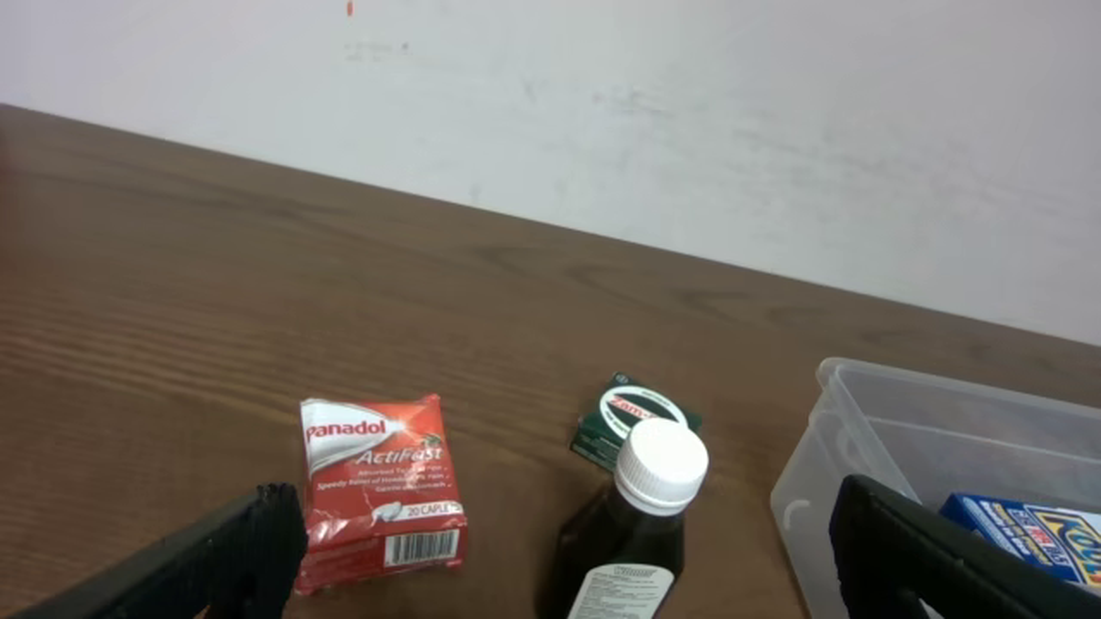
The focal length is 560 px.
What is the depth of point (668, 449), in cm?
19.7
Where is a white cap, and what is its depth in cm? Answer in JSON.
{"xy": [663, 454], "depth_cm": 19.5}
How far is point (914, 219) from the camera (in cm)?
60.3
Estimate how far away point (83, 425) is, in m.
0.28
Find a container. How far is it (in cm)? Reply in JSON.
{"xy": [938, 435], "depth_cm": 31.3}
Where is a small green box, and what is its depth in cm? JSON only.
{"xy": [632, 403], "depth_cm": 34.9}
